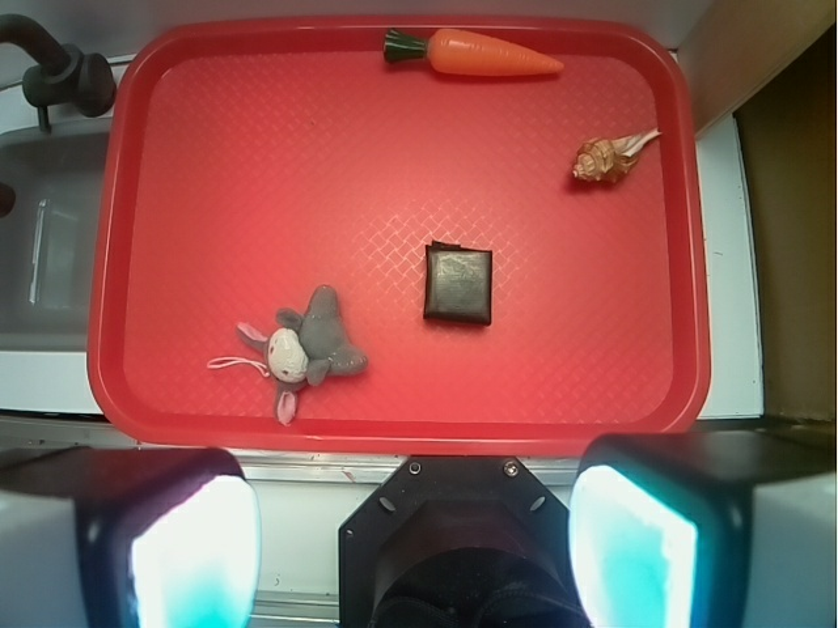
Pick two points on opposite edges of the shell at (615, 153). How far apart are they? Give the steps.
Real size ≈ 2.8 cm
Endpoints: (613, 138), (620, 180)
Size in the image = √((620 - 613)² + (180 - 138)²) = 43 px
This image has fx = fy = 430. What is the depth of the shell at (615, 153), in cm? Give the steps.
Distance from the camera = focal length × real size / size in the image = 430 × 2.8 / 43 = 28.0 cm
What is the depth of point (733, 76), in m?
0.252
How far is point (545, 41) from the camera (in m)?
0.303
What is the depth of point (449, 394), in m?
0.288
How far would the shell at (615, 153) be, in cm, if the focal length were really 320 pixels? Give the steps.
Distance from the camera = focal length × real size / size in the image = 320 × 2.8 / 43 = 20.8 cm
